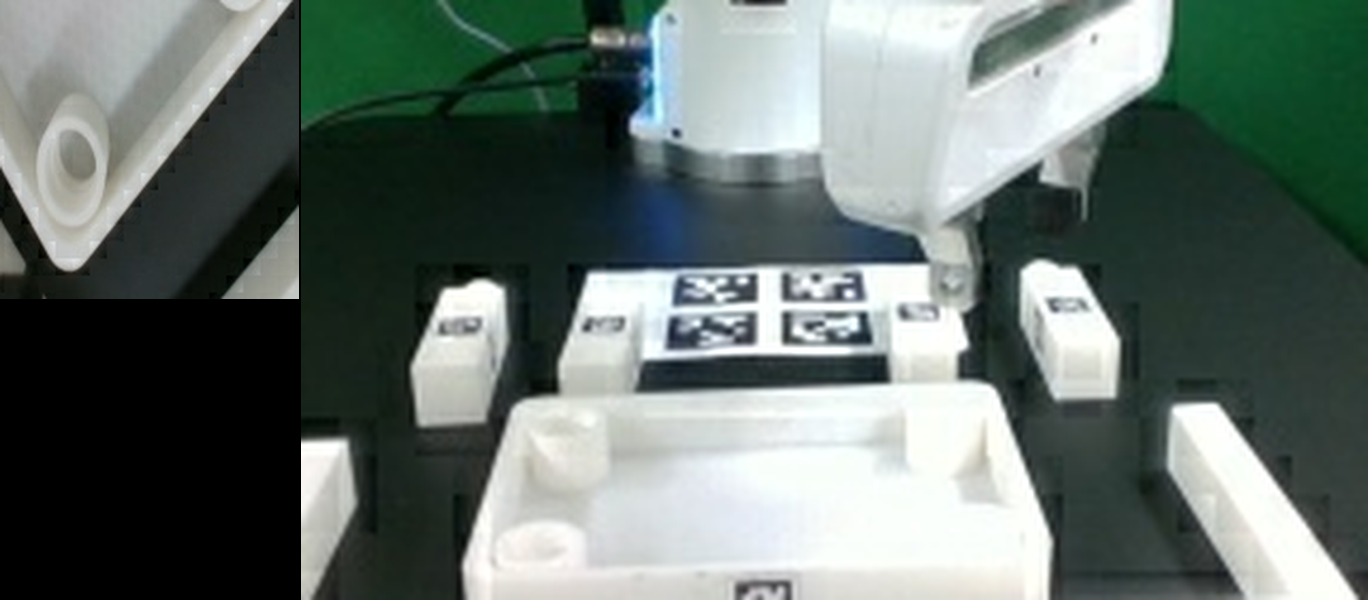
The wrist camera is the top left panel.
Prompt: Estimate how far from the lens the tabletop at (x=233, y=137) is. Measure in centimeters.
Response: Approx. 19.7 centimeters

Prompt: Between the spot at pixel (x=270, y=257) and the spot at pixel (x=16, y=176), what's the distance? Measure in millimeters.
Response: Approx. 145 millimeters

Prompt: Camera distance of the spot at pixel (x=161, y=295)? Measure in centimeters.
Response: Approx. 21.6 centimeters

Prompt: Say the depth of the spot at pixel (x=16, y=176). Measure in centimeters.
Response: Approx. 17.8 centimeters

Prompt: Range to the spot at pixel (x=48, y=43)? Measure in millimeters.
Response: Approx. 185 millimeters

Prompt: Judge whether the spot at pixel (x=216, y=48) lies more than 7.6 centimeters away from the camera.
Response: Yes

